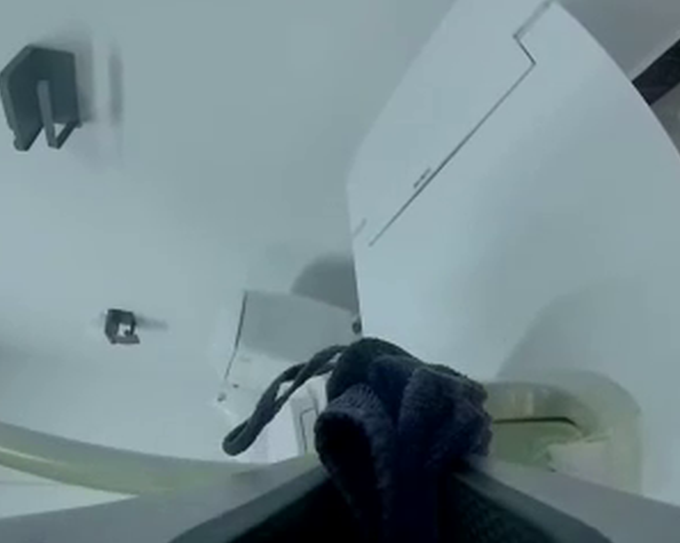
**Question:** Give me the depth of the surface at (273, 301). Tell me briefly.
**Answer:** I'd estimate 890 mm.

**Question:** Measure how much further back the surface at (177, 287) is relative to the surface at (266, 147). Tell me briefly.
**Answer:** by 520 mm

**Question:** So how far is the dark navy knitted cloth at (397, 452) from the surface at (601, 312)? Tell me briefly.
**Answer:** They're about 158 mm apart.

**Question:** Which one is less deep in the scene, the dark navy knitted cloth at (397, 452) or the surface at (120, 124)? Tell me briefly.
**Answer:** Going with the dark navy knitted cloth at (397, 452).

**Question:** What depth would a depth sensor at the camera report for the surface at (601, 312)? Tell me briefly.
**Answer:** Depth: 163 mm.

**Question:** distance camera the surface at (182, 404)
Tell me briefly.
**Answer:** That's 2269 mm.

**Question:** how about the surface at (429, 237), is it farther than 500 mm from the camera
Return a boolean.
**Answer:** False

